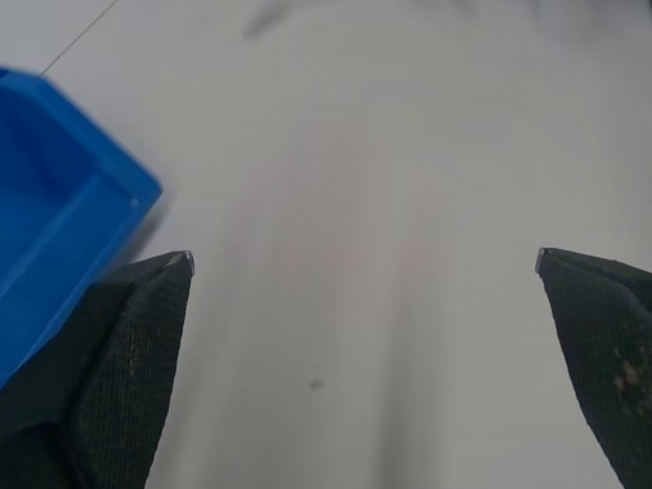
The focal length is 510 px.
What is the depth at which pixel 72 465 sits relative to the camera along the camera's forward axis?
59 millimetres

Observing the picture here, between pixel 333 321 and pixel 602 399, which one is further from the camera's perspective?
pixel 333 321

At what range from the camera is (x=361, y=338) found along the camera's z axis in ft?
0.72

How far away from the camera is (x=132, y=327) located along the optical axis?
7.2cm

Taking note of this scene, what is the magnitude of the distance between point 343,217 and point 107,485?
196mm

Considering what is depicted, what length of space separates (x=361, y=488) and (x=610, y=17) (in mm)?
380

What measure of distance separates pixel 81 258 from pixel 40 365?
0.15 metres

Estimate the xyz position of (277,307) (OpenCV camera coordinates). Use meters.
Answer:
(-0.021, 0.028, 0.227)

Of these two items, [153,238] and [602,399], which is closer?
[602,399]

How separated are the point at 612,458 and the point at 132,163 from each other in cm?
19.9

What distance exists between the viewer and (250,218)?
25.2cm

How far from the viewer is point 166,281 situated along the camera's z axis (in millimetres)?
87

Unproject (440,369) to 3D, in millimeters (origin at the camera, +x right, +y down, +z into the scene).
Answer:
(47, 51, 211)

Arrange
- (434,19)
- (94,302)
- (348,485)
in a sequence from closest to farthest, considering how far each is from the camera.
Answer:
1. (94,302)
2. (348,485)
3. (434,19)

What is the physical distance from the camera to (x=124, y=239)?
213 mm

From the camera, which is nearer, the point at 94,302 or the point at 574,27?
the point at 94,302

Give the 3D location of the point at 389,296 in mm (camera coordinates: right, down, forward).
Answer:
(29, 23, 231)

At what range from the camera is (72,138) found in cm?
19.9

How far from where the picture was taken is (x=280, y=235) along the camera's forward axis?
247 mm

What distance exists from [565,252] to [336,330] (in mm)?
135

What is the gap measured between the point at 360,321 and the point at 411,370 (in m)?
0.03

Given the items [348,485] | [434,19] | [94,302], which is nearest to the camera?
[94,302]

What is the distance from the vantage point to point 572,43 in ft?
1.15
